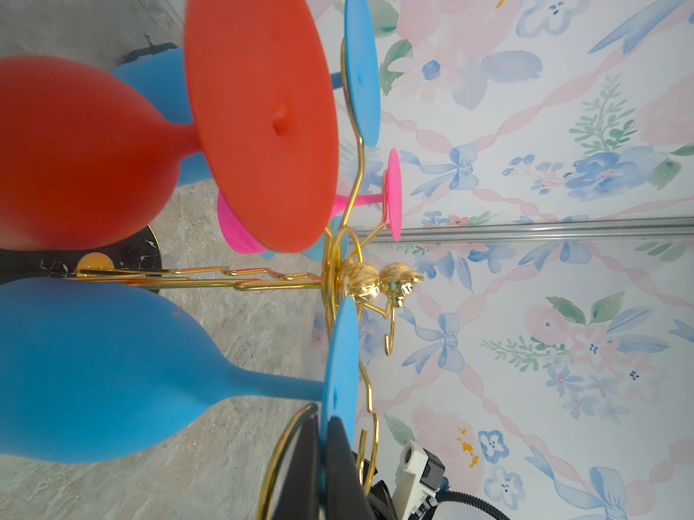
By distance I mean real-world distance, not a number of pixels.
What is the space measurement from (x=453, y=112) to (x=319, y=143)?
52.1cm

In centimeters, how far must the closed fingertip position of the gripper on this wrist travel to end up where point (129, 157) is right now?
11.7

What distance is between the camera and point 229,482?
49.3 centimetres

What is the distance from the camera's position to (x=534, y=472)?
2.113ft

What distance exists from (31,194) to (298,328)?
0.669 metres

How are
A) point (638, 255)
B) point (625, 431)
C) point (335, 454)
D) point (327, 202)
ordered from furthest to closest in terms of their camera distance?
point (638, 255) > point (625, 431) > point (327, 202) > point (335, 454)

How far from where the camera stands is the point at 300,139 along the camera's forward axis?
0.093 metres

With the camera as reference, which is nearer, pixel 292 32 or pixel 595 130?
pixel 292 32

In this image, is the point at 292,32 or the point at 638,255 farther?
the point at 638,255

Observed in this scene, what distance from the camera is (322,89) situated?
109 millimetres

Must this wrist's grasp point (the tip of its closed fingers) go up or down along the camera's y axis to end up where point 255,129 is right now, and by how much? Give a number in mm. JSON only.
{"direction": "up", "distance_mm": 83}

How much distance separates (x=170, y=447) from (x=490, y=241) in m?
0.854

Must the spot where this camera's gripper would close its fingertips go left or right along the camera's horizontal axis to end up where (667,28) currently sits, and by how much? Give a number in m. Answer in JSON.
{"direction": "right", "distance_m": 0.409}

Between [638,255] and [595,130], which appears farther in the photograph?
[638,255]

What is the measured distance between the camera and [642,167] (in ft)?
2.030

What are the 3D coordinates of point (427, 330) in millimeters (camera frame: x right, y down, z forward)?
(214, 183, 818)

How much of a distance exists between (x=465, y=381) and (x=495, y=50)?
641 millimetres

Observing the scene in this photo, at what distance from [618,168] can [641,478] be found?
55.7 centimetres

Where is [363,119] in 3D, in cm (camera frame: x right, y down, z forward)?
(0.8, -7.1, 16.1)

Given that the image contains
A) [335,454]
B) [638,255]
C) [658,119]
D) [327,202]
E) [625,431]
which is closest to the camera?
[335,454]

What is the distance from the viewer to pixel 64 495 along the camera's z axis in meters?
0.262

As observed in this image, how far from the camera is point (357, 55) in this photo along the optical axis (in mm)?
150

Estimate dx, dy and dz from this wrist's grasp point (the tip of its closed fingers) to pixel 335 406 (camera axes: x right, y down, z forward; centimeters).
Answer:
(0.6, -0.9, 0.1)

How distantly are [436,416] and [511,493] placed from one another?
0.188 m

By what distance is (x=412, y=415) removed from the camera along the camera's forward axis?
2.448ft

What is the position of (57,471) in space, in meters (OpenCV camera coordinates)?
(-0.286, 0.195, 0.257)

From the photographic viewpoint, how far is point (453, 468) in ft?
2.240
